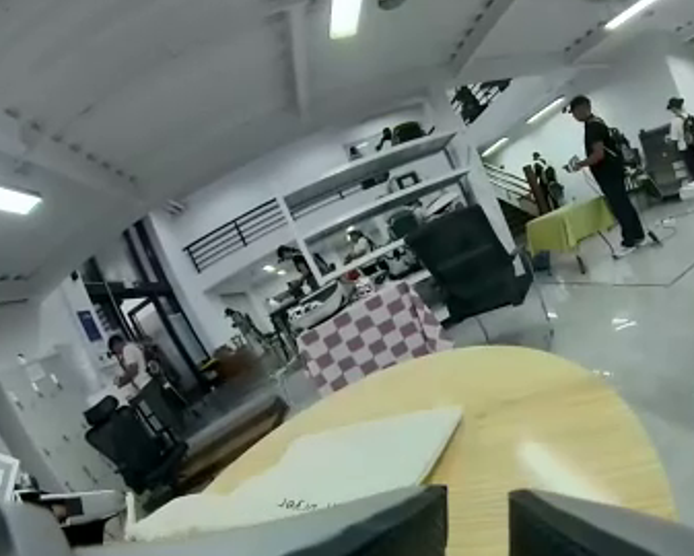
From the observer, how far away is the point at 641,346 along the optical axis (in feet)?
3.35

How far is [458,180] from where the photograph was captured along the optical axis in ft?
11.35

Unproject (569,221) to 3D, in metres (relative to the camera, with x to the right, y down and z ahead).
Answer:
(1.963, -0.611, 2.377)

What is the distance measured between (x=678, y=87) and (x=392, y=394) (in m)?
5.64

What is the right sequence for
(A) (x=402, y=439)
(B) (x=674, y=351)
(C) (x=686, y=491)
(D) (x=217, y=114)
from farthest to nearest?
(D) (x=217, y=114) → (B) (x=674, y=351) → (C) (x=686, y=491) → (A) (x=402, y=439)

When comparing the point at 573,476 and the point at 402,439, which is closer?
the point at 573,476

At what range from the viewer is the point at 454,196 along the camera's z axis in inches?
120.42

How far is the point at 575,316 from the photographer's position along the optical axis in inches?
69.27

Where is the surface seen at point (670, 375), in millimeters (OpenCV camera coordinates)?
(1258, 358, 746)

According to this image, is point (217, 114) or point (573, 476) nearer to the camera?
point (573, 476)

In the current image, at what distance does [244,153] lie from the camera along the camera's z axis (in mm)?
3540

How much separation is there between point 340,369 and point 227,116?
113.96 inches

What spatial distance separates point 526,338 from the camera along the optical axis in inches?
73.38

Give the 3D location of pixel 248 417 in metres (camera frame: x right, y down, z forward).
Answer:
(-1.104, 1.390, 3.228)

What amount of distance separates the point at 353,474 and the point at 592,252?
155.63 inches

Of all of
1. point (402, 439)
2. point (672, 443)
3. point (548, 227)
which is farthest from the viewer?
point (548, 227)

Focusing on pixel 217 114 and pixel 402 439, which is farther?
pixel 217 114

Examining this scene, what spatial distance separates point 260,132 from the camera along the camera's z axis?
11.611 feet

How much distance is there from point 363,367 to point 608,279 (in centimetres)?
218.4

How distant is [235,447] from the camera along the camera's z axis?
280.8cm

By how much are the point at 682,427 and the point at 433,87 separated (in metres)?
4.13

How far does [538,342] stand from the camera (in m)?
1.71

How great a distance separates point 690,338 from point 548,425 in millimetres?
1509
